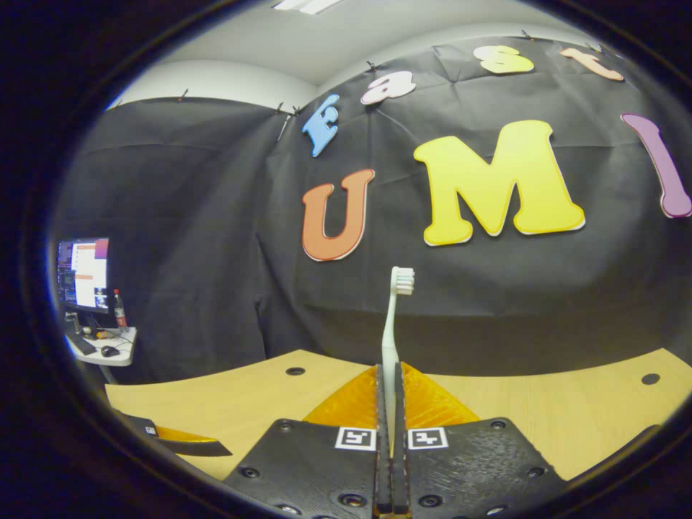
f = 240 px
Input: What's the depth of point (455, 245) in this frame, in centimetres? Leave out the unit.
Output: 45.8
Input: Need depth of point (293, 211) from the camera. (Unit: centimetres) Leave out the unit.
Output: 95.3
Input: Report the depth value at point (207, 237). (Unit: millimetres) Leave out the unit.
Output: 931
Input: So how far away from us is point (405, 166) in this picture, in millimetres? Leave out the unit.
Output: 580
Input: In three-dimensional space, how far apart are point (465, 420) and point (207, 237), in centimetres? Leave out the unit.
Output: 112.9
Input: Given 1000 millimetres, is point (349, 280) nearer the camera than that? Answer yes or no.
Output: yes
